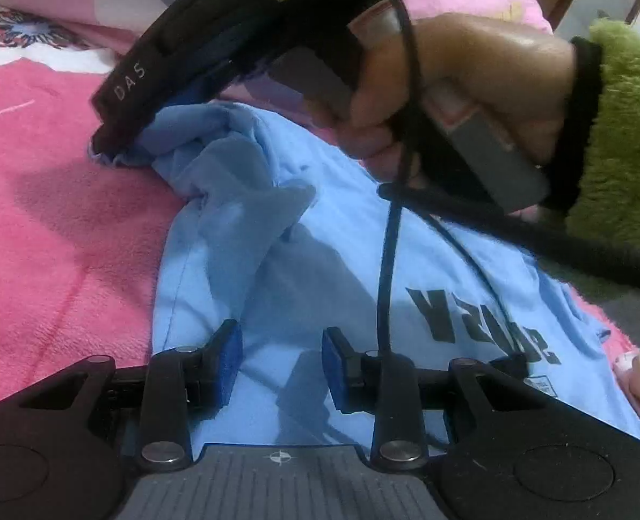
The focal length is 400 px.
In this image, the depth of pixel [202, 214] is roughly 18cm.
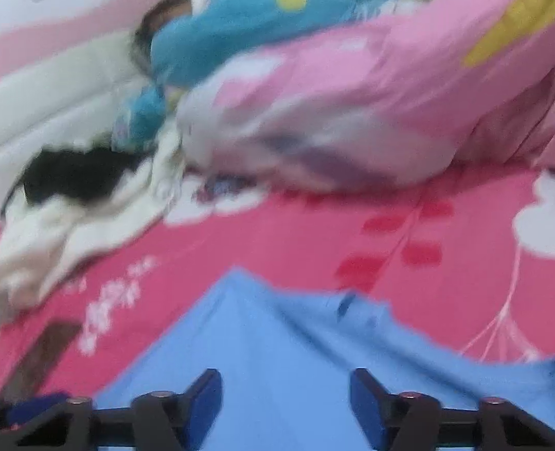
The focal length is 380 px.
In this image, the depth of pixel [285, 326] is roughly 32cm.
